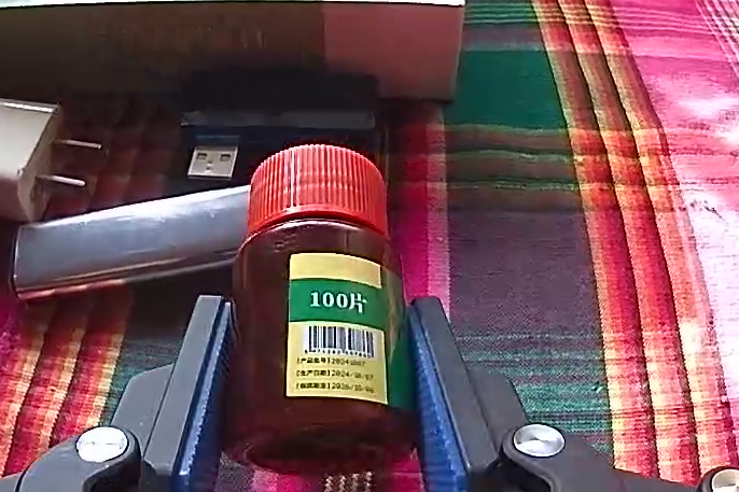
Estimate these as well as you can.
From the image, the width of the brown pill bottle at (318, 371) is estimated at 0.028m.
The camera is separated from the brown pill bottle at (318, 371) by 0.094m.
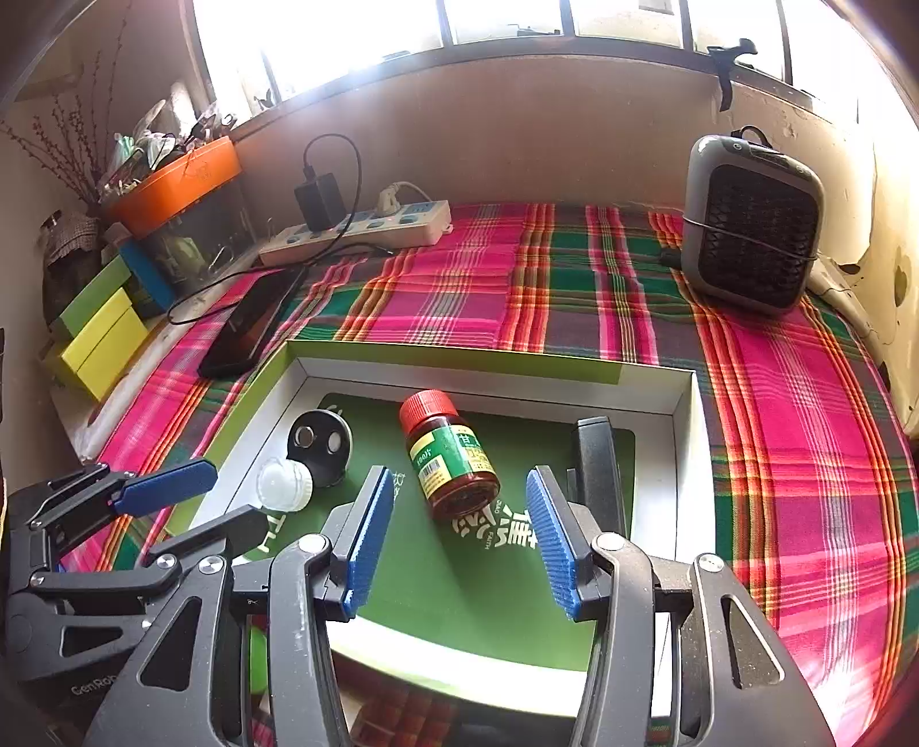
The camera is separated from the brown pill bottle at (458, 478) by 0.134m.
